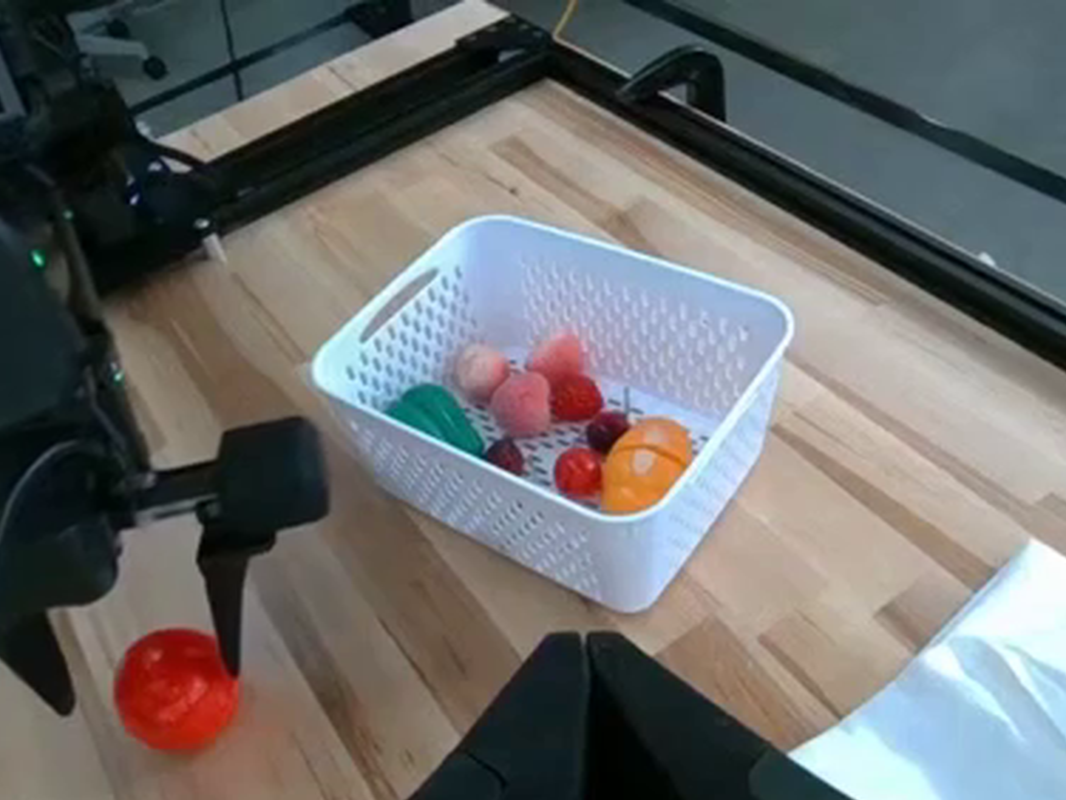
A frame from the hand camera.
Would turning the camera left reduce the error in centring the red ball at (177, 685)?
(A) no (B) yes
-> (B)
With x growing to the right, is centre_x minus the red ball's x less than zero?
(A) no (B) yes
-> (A)
